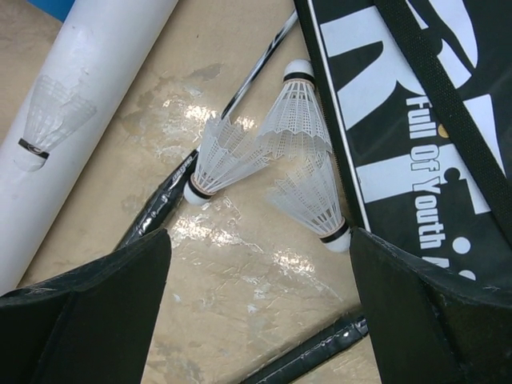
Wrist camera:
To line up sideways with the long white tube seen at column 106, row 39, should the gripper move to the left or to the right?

left

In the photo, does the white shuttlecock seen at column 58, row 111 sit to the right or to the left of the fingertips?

left

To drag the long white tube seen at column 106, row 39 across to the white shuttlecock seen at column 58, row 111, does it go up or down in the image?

down

